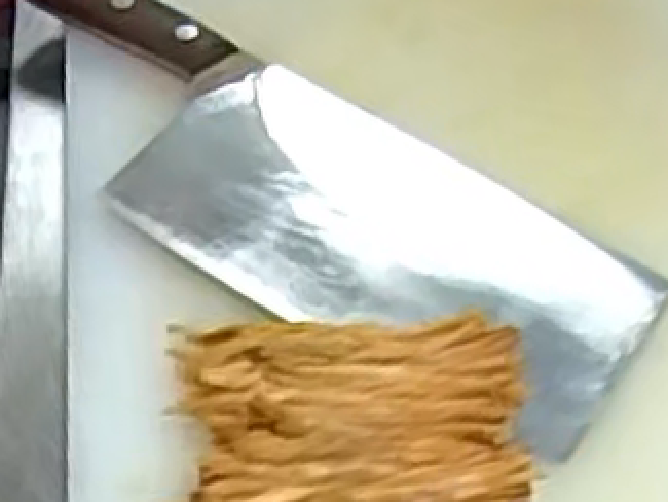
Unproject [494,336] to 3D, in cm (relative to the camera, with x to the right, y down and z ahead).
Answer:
(6.3, 3.3, 54.7)

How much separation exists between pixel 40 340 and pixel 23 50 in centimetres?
17.7

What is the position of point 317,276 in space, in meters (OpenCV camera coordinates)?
(-0.007, 0.011, 0.583)

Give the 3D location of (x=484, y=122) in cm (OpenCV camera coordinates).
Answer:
(7.0, -6.0, 64.1)

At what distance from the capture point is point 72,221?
24.30 inches

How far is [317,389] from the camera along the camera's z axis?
0.518 meters

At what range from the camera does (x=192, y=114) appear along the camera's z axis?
25.15 inches

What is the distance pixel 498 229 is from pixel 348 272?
6.6 centimetres

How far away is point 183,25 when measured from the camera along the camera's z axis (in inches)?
25.79

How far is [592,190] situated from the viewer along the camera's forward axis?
1.983 ft

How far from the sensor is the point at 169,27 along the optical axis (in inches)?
25.86

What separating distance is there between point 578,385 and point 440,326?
0.059 meters

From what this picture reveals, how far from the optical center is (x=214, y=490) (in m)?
0.498

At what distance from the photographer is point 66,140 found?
25.55 inches

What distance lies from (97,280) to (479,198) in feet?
0.552

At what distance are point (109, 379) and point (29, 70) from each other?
211mm

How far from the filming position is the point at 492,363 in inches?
20.92

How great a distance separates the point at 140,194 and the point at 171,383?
0.316 ft
